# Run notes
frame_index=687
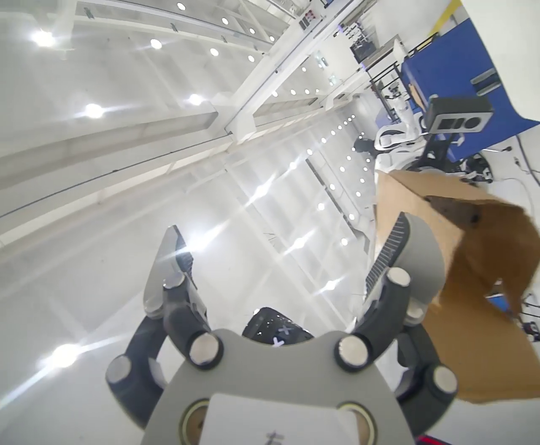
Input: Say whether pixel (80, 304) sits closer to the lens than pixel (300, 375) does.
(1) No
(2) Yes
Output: 1
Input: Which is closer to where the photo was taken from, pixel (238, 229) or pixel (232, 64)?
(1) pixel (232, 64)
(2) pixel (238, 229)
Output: 2
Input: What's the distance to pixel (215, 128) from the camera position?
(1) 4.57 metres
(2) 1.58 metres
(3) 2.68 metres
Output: 1
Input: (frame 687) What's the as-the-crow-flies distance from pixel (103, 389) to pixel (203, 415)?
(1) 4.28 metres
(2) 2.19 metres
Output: 1
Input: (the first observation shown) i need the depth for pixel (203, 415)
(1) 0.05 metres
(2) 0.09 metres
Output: 1
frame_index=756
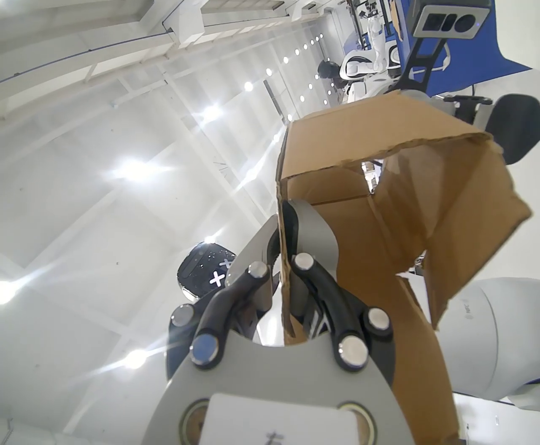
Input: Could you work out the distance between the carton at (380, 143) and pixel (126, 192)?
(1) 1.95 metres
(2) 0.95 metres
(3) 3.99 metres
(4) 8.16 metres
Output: 3
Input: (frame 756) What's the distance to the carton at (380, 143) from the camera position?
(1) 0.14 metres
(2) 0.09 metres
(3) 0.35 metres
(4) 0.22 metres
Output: 2
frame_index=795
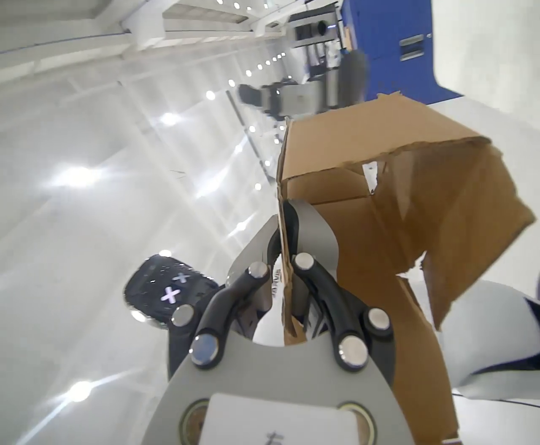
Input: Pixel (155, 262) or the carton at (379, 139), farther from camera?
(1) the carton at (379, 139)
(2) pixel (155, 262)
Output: 2
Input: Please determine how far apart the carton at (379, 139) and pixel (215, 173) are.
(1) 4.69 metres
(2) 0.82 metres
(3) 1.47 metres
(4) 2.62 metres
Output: 1
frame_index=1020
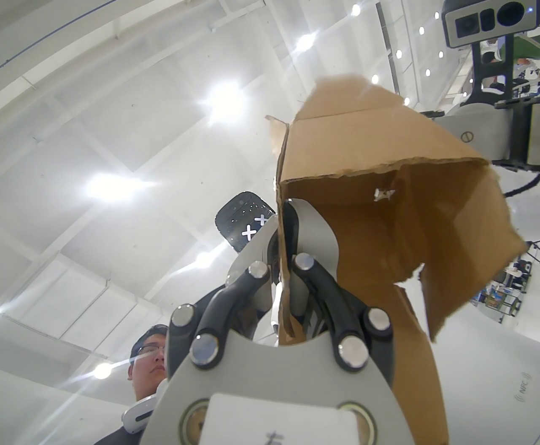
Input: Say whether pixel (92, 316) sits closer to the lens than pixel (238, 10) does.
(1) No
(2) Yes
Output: 1
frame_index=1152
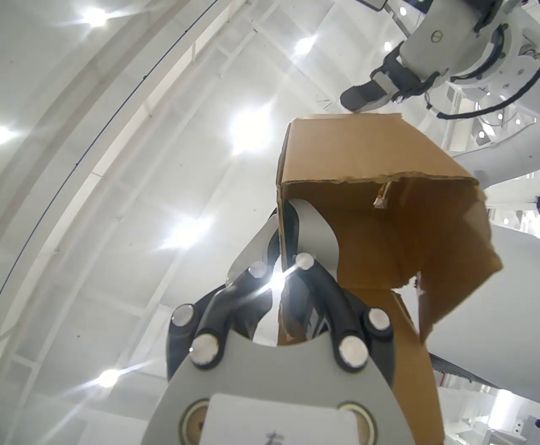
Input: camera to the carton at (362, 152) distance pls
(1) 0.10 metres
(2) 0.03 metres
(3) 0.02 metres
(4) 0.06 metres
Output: 1
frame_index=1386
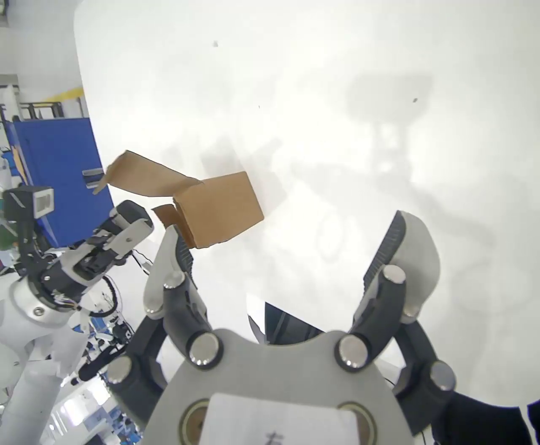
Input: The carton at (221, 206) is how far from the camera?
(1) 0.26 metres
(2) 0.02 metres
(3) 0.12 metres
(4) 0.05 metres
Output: 1
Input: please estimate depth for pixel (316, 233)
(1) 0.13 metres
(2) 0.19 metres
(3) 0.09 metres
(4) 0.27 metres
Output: 4
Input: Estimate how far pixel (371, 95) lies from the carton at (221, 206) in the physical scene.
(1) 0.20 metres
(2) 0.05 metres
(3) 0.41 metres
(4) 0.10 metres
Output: 1
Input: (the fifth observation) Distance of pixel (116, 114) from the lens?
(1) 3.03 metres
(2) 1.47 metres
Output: 1
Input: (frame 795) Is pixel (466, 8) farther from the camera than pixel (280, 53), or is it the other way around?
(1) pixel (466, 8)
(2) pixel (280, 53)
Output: 2
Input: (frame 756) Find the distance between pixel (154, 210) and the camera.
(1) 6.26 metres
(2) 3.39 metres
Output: 2
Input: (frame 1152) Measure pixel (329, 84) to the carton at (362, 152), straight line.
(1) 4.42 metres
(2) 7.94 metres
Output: 1
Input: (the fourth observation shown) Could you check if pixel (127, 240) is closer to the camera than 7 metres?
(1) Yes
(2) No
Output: 1
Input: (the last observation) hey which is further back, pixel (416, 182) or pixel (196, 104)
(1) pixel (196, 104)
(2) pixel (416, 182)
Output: 1
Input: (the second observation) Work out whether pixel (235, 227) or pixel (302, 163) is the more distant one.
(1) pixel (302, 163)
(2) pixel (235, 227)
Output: 2
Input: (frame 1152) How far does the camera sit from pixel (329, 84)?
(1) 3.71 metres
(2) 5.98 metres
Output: 1
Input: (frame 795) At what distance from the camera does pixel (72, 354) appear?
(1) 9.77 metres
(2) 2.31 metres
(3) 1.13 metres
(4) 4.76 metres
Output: 2
